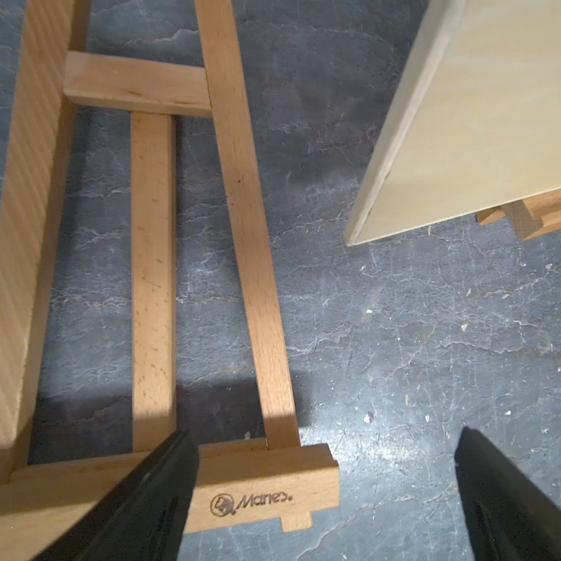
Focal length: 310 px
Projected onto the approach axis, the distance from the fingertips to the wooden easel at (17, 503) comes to 0.016 metres.
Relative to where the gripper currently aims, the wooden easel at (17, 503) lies 0.132 metres left and 0.057 metres down.
